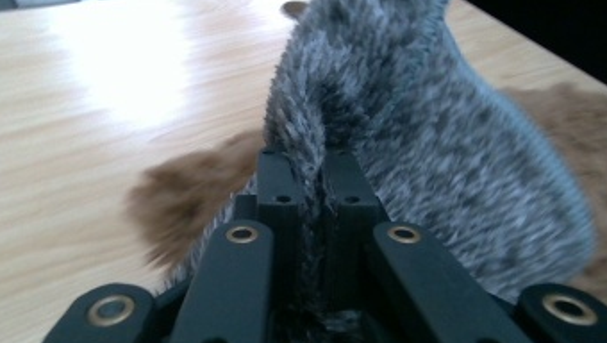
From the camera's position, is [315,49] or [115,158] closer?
[315,49]

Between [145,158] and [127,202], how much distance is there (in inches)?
1.55

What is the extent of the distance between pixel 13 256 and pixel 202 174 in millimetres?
117

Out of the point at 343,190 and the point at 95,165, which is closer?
the point at 343,190

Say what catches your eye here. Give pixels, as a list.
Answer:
- grey fuzzy knitted garment [425, 136]

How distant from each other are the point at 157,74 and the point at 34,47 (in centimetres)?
10.9

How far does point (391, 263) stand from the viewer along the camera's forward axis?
69mm

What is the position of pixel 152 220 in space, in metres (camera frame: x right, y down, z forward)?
(-0.093, 0.030, 0.231)

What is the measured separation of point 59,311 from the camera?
0.185 meters

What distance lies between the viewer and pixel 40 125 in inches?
10.32

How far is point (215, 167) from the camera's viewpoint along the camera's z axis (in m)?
0.265

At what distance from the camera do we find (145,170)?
0.836 feet

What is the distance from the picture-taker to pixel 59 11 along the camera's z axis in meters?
0.358

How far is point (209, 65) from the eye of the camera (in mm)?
346

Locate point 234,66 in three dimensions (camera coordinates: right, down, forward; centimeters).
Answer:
(-6.3, -9.5, 35.2)

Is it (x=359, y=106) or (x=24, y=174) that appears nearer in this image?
(x=359, y=106)

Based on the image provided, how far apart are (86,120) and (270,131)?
0.220 metres

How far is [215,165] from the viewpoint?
0.266m
